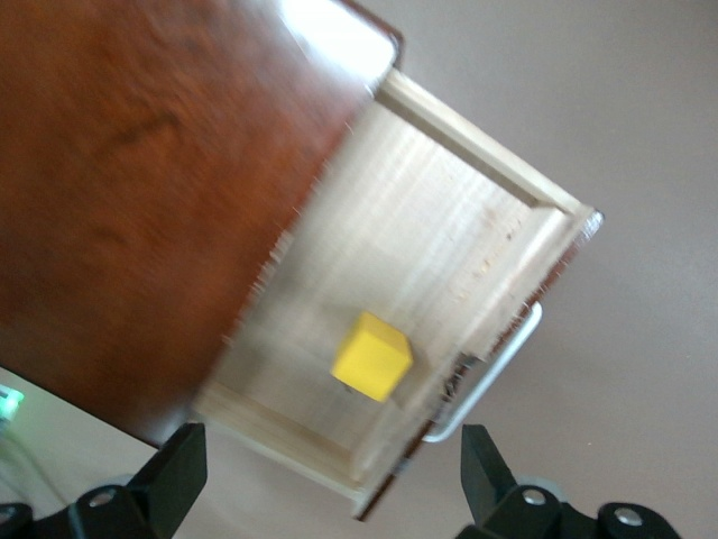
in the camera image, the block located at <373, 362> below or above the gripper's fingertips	above
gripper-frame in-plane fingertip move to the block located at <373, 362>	right 2cm; down 3cm
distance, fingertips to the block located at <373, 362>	20cm
